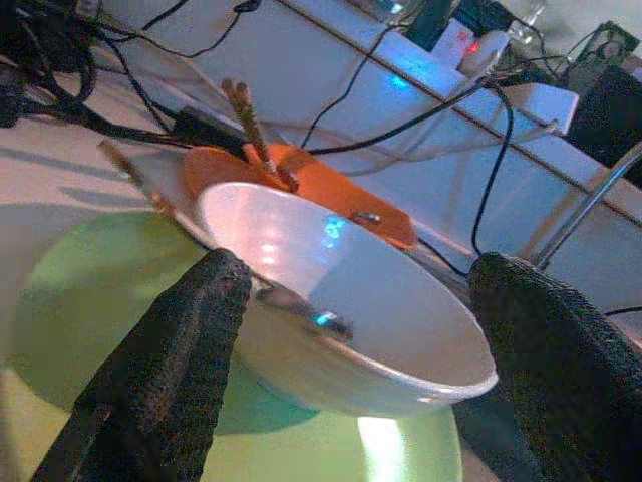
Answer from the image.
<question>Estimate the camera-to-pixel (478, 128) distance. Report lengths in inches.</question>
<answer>20.9 inches</answer>
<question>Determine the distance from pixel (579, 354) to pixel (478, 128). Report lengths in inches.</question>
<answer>20.6 inches</answer>
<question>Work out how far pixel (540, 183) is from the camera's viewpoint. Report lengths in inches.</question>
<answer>22.1 inches</answer>
